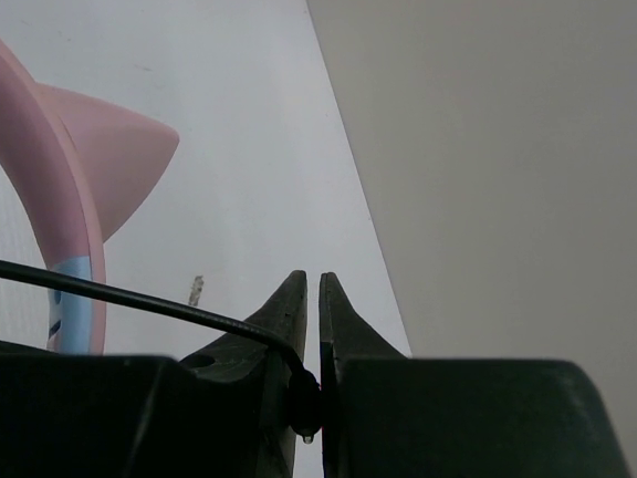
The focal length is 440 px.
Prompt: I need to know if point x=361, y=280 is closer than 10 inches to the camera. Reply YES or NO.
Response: NO

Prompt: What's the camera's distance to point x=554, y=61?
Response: approximately 18.5 inches

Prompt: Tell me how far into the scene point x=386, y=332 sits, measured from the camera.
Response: approximately 23.3 inches

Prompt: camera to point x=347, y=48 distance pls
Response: approximately 26.6 inches

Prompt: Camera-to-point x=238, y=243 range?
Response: approximately 18.2 inches

